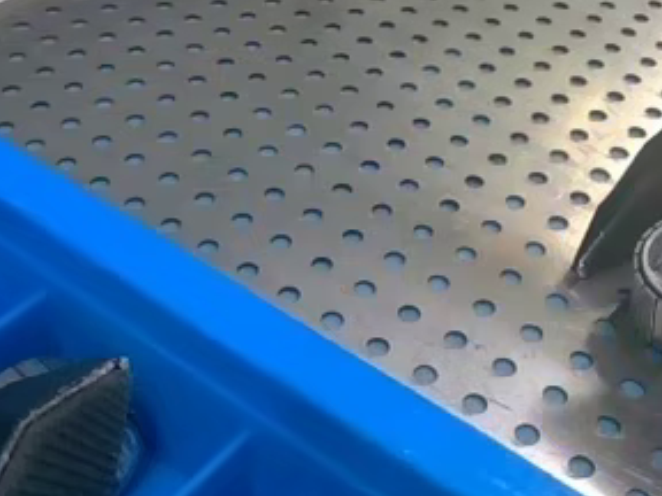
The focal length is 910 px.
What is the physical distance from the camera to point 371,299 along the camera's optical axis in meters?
0.242

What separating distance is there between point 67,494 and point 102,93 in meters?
0.243

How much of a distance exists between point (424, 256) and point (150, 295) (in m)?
0.108

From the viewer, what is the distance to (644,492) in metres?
0.202

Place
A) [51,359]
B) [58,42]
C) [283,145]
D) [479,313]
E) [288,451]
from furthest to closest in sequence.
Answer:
1. [58,42]
2. [283,145]
3. [479,313]
4. [51,359]
5. [288,451]

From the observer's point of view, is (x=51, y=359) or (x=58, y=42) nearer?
(x=51, y=359)

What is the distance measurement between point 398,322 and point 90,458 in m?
0.155

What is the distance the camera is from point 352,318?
23.7 centimetres

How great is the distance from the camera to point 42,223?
178mm

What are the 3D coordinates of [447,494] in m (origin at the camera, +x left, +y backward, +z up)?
(-0.018, -0.139, -0.039)

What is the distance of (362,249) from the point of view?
0.257 m

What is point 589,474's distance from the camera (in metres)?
0.207

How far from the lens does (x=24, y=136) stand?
28.9 cm

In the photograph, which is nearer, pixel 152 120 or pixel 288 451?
pixel 288 451

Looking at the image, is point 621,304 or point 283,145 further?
point 283,145

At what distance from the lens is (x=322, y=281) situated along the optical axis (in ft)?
0.810

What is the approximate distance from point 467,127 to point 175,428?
0.534 feet

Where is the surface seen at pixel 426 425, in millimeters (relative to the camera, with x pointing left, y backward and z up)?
(-16, -146, -30)

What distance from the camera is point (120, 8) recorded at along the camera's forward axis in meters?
0.348

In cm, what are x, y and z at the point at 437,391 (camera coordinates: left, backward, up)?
(-2.7, -22.2, -3.6)

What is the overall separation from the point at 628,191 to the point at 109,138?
16.0cm

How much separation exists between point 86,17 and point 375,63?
111mm

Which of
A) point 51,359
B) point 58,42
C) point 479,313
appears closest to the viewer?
point 51,359
